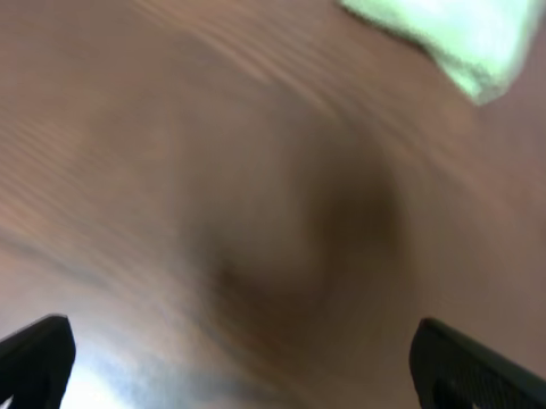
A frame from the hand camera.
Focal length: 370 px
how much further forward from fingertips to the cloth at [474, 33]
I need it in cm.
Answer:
27.2 cm
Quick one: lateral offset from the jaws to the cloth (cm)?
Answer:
right 20.0 cm
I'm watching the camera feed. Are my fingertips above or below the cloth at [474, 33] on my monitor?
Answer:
below
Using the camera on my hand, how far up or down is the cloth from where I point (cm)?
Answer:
up 6.7 cm
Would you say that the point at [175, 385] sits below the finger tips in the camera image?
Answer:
yes
